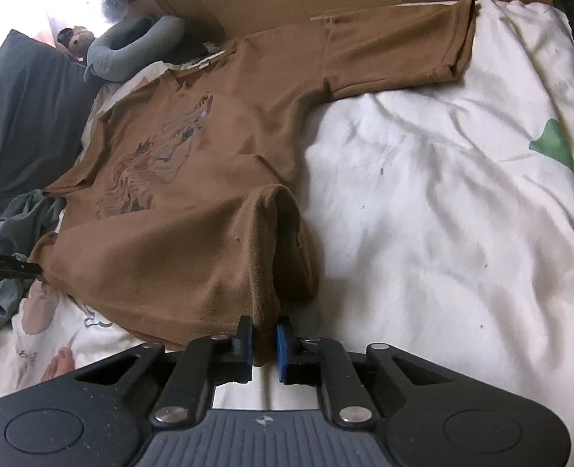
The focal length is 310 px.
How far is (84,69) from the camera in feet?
2.20

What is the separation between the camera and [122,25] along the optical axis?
67.9 centimetres

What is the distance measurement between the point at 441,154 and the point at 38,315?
1.833ft

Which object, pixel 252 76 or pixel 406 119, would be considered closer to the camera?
pixel 406 119

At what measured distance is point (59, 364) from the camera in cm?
27.5

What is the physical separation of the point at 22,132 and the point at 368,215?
890 millimetres

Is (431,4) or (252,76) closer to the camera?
(431,4)

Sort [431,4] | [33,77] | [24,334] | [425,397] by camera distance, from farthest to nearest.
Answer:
[33,77], [24,334], [431,4], [425,397]

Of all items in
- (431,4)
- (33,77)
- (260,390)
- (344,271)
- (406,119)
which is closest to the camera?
(260,390)

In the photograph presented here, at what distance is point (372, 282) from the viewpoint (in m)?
0.16

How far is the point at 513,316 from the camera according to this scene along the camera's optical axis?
0.10 metres

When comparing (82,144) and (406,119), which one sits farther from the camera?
(82,144)

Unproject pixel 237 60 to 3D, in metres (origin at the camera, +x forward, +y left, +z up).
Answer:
(0.439, 0.074, 0.275)

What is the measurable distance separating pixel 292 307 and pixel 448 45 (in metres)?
0.27

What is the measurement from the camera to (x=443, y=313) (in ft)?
0.42

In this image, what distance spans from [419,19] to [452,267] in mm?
284

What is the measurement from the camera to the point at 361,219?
0.603 ft

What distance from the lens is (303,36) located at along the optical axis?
14.70 inches

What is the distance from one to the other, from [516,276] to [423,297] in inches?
1.89

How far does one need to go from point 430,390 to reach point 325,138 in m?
0.21

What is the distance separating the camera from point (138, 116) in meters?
0.55

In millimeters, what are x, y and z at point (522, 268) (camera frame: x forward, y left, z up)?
(113, -109, -14)

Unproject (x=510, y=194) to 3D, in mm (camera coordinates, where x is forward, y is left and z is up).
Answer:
(137, -120, 23)
